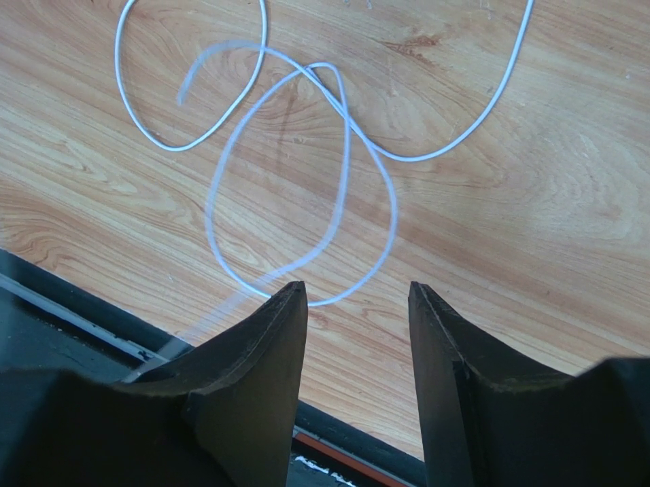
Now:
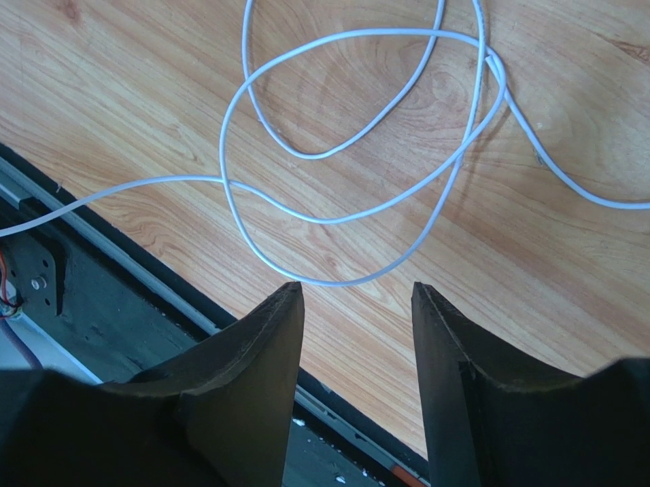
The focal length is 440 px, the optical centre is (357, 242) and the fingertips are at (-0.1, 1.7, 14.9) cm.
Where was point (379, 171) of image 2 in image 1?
[240, 155]
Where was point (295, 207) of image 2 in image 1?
[178, 197]
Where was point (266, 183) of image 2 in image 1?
[151, 181]
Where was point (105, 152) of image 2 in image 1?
out of view
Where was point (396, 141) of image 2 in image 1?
[251, 129]
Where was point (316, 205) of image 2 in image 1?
[195, 192]
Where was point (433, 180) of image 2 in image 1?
[282, 155]
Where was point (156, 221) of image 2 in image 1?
[47, 234]
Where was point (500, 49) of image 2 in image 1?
[312, 53]
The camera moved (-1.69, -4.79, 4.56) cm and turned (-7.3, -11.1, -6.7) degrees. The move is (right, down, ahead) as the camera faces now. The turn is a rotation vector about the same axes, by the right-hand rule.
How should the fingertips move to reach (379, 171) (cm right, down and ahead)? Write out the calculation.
In image 1: (240, 155)
Lens distortion: small
Without the rotation = (240, 155) rotated by (7.3, 11.1, 6.7) degrees = (339, 90)
Shift in y = 90 − 171 = -81 px
Pixels from centre = 90 − 242 = -152 px
Depth = (focal length × move down − pixels from centre × move ahead) / shift = (440 × (-4.79) − (-152) × 4.56) / (-81) = (-2107.6 − (-693.12)) / (-81) = -1414.48 / (-81) = 17.5 cm
Right of the camera = (x − centre x) × depth / focal length = (379 − 357) × 17.5 / 440 = 0.9 cm
Down from the camera = (y − centre y) × depth / focal length = (171 − 242) × 17.5 / 440 = -2.8 cm
From the fingertips = (right, down, depth) − fingertips = (0.9, -2.8, 17.5) − (-0.1, 1.7, 14.9) = (1.0, -4.5, 2.6) cm
Between the fingers? no
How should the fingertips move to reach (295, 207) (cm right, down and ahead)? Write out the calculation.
In image 1: (178, 197)
Lens distortion: small
Without the rotation = (178, 197) rotated by (7.3, 11.1, 6.7) degrees = (277, 128)
Shift in y = 128 − 207 = -79 px
Pixels from centre = 128 − 242 = -114 px
Depth = (focal length × move down − pixels from centre × move ahead) / shift = (440 × (-4.79) − (-114) × 4.56) / (-79) = (-2107.6 − (-519.84)) / (-79) = -1587.76 / (-79) = 20.1 cm
Right of the camera = (x − centre x) × depth / focal length = (295 − 357) × 20.1 / 440 = -2.8 cm
Down from the camera = (y − centre y) × depth / focal length = (207 − 242) × 20.1 / 440 = -1.6 cm
From the fingertips = (right, down, depth) − fingertips = (-2.8, -1.6, 20.1) − (-0.1, 1.7, 14.9) = (-2.7, -3.3, 5.2) cm
Between the fingers? no
